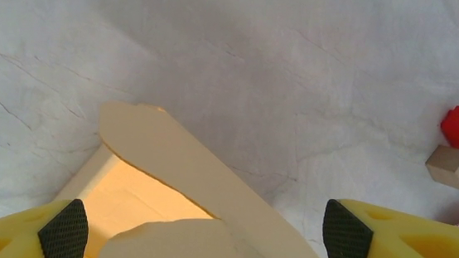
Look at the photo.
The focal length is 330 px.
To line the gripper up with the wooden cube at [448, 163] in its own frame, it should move 256 millimetres to the right and 139 millimetres down.
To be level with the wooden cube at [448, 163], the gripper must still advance 200 millimetres.
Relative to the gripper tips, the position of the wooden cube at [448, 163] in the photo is higher.
